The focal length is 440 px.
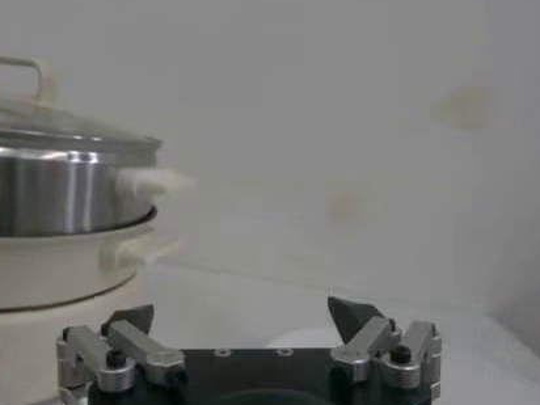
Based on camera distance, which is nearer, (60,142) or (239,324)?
(60,142)

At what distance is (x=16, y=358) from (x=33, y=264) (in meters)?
0.075

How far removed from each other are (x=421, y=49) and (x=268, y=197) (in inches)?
12.89

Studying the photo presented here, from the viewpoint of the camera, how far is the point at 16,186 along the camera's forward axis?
0.935 ft

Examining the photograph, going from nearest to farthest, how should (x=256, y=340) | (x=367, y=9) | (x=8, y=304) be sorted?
(x=8, y=304), (x=256, y=340), (x=367, y=9)

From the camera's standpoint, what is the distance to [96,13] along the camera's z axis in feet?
2.300

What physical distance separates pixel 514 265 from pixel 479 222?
0.301ft

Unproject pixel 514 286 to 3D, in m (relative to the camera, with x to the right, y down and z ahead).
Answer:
(0.393, 0.136, 0.742)

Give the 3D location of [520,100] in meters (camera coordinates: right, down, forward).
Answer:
(0.379, -0.155, 0.701)

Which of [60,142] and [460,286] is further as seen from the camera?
[460,286]

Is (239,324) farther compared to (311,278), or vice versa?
(311,278)

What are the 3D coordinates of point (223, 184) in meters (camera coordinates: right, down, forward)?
(-0.080, -0.031, 0.727)

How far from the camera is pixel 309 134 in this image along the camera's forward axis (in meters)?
0.714

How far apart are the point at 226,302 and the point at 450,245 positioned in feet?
1.247

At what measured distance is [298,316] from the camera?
60.5 cm

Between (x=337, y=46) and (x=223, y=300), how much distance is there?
427 millimetres

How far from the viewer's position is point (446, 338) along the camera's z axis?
61.4 cm

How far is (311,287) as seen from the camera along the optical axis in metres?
0.736

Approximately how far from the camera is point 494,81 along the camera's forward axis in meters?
0.698

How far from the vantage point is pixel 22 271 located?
11.70 inches

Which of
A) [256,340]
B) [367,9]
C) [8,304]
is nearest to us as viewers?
[8,304]

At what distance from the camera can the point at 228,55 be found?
27.90 inches

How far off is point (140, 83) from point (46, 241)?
478 mm
